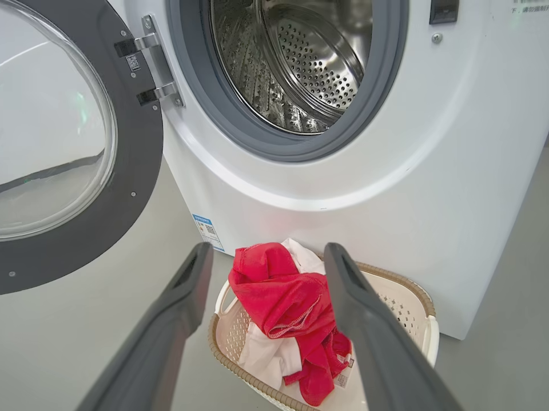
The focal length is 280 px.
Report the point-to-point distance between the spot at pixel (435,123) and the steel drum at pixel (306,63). around 18.0 inches
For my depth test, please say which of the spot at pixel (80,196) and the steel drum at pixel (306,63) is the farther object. the steel drum at pixel (306,63)
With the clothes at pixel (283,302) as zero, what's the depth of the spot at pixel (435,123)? around -3.5 inches
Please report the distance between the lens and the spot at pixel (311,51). around 25.2 inches
